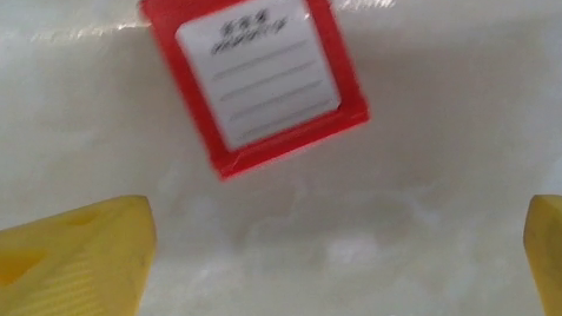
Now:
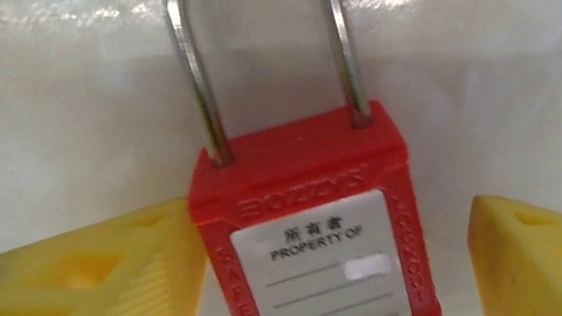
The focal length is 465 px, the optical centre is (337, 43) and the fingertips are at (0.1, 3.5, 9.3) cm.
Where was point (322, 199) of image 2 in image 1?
out of view
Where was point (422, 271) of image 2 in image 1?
[341, 62]
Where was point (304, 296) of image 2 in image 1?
[245, 86]
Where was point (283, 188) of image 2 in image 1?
out of view
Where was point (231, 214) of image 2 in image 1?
[177, 10]
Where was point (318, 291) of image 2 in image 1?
[257, 81]
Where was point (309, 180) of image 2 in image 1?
out of view
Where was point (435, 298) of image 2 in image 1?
[358, 92]
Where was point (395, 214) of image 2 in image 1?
[311, 5]
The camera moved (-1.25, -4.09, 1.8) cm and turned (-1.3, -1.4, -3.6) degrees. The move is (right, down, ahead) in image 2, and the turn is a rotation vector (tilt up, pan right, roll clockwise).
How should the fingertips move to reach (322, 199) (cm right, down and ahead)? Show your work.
In image 1: out of view, so can't triangulate
Estimated depth ~ 8.1 cm
Right of the camera = (x - centre x) * depth / focal length = (322 - 337) * 8.1 / 465 = -0.3 cm
Down from the camera = (y - centre y) * depth / focal length = (199 - 43) * 8.1 / 465 = 2.7 cm
From the fingertips = (right, down, depth) - fingertips = (-0.3, 2.7, 8.1) - (0.1, 3.5, 9.3) = (-0.4, -0.8, -1.2) cm
Between the fingers? maybe
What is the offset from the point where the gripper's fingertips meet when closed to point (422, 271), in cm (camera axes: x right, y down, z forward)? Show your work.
In image 1: (341, 62)
Lens distortion: small
Without the rotation = (341, 62) rotated by (1.3, 1.4, 3.6) degrees = (351, 52)
Disparity in y = 52 - 271 = -219 px
Pixels from centre = 52 - 43 = 9 px
Depth = (focal length * move down - pixels from centre * move ahead) / disparity = (465 * (-4.09) - 9 * 1.8) / (-219) = (-1901.85 - 16.2) / (-219) = -1918.05 / (-219) = 8.8 cm
Right of the camera = (x - centre x) * depth / focal length = (422 - 337) * 8.8 / 465 = 1.6 cm
Down from the camera = (y - centre y) * depth / focal length = (271 - 43) * 8.8 / 465 = 4.3 cm
From the fingertips = (right, down, depth) - fingertips = (1.6, 4.3, 8.8) - (0.1, 3.5, 9.3) = (1.5, 0.8, -0.5) cm
Between the fingers? yes
